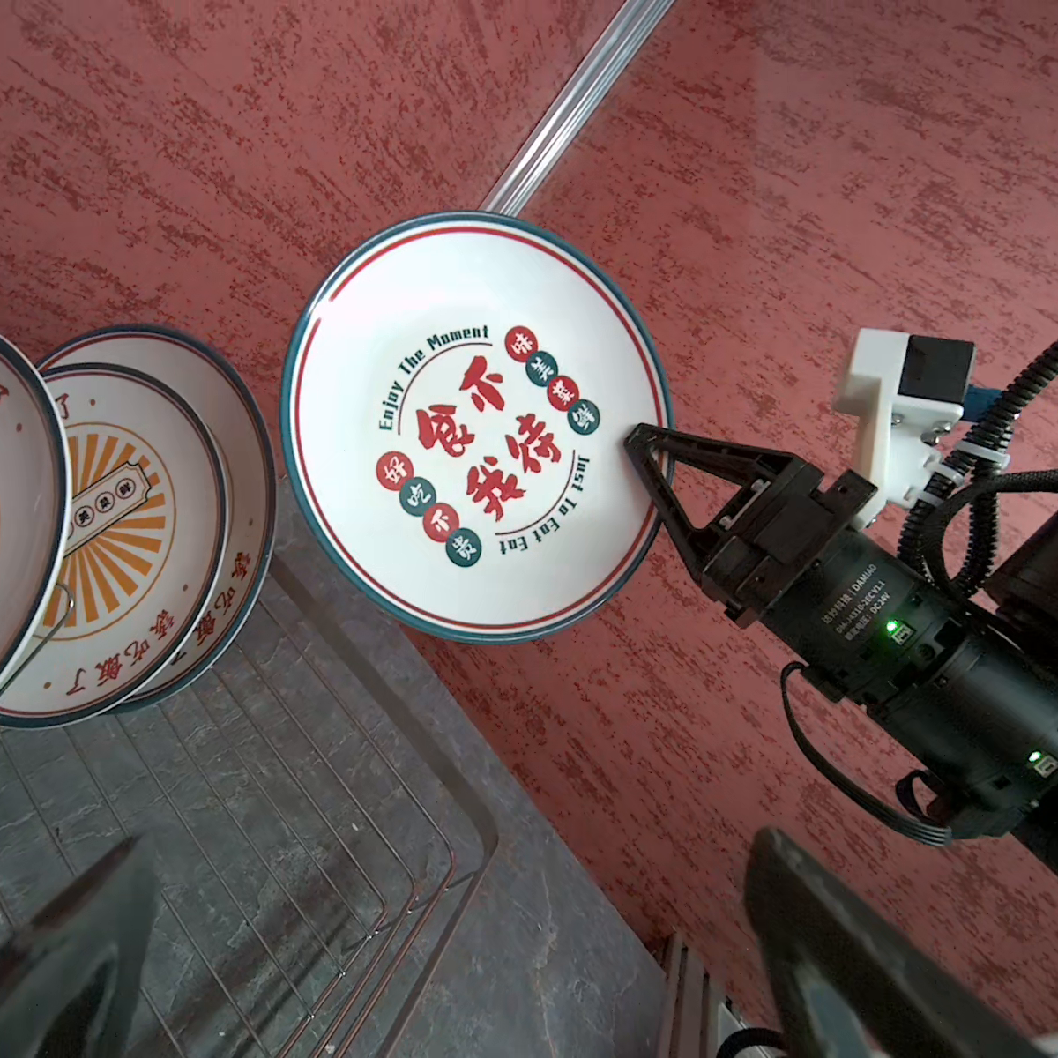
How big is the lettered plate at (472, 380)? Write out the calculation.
Physical span ~ 19.8 cm
Opposite edges: (443, 637), (504, 217)
Span in the image = sqrt((504 - 443)**2 + (637 - 217)**2) = 424 px
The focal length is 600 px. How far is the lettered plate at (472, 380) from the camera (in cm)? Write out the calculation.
Distance from the camera = focal length * physical span / span in the image = 600 * 19.8 / 424 = 28.0 cm
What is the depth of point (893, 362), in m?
0.265
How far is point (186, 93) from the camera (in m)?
0.474
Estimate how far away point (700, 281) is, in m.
0.708
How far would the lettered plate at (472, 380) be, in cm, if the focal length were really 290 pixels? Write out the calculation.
Distance from the camera = focal length * physical span / span in the image = 290 * 19.8 / 424 = 13.5 cm
